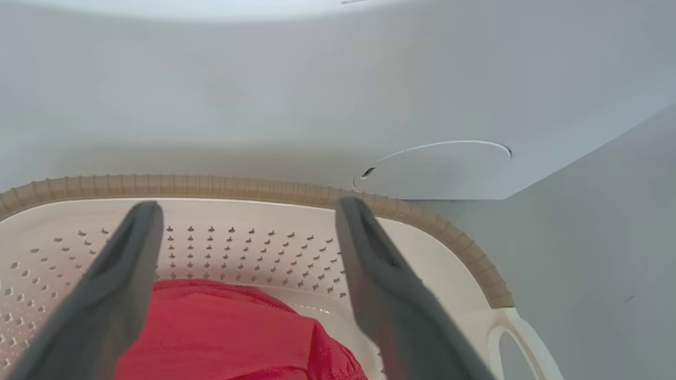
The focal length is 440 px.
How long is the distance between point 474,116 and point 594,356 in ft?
0.96

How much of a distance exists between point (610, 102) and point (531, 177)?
130 mm

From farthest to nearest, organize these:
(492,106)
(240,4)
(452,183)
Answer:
(452,183)
(492,106)
(240,4)

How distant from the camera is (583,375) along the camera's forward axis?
0.43 meters

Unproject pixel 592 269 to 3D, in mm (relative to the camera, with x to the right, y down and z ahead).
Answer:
(251, 79, 478)

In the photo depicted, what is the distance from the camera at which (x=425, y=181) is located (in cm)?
39.8

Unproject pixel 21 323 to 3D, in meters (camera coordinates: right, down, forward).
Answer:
(-0.192, 0.083, 0.241)

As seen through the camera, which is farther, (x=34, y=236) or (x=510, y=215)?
(x=510, y=215)

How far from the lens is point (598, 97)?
26.8 centimetres

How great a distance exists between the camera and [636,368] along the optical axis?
45.8cm

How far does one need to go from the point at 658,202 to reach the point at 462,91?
15.98 inches

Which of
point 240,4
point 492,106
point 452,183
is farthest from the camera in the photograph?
point 452,183

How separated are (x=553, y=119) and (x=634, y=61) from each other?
6.4 cm

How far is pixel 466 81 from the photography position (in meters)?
0.25

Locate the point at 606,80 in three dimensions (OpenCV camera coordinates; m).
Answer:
(0.143, -0.059, 0.252)

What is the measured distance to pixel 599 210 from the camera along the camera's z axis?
50.7 cm

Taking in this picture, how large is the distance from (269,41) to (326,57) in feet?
0.10

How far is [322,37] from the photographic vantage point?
0.21 m

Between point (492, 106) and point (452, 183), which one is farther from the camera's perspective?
point (452, 183)

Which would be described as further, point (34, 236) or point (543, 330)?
point (543, 330)

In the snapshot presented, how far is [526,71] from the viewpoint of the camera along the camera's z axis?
0.24 metres

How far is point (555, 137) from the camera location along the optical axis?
12.67 inches

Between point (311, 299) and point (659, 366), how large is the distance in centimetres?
36.7
